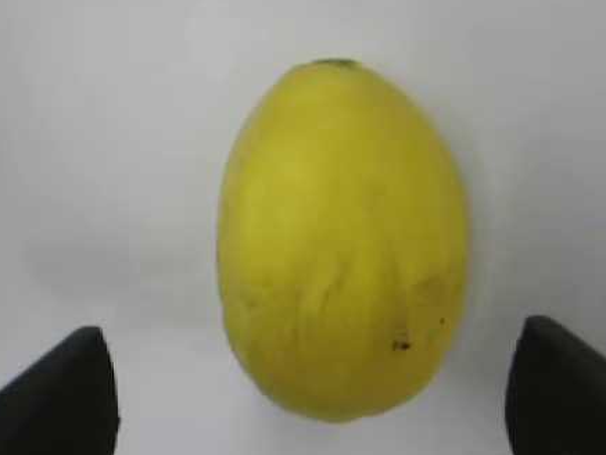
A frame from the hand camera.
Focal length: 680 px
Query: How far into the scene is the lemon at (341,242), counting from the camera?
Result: 12.1 centimeters
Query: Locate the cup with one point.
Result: no cup in view
